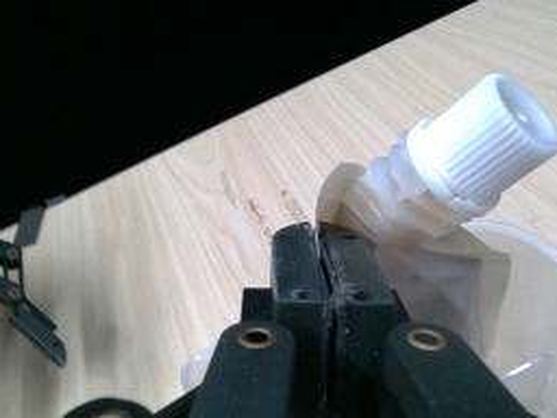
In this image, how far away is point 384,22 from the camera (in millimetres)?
965

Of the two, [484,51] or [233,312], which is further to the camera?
[484,51]

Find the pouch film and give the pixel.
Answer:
[453,279]

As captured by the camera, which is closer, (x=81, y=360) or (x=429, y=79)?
(x=81, y=360)

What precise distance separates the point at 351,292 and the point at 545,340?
0.380 ft

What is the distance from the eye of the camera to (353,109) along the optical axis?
385 mm

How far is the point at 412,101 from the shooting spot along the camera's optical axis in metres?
0.372

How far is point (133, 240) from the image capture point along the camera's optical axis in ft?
1.143

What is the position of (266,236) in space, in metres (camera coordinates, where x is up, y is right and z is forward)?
(-0.018, -0.008, 0.314)

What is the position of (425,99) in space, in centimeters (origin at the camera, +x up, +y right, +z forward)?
(8.4, 11.3, 36.9)

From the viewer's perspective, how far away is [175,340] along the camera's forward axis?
10.83 inches

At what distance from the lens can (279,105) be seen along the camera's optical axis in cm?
41.8

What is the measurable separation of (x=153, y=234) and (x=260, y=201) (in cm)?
8.3

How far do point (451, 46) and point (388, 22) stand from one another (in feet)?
2.009

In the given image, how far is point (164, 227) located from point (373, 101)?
0.193 metres

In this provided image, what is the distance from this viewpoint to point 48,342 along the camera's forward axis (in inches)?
9.86

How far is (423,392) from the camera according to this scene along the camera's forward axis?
0.058 meters

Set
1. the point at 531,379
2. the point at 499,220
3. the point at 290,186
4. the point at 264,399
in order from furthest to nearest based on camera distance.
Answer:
the point at 290,186
the point at 499,220
the point at 531,379
the point at 264,399
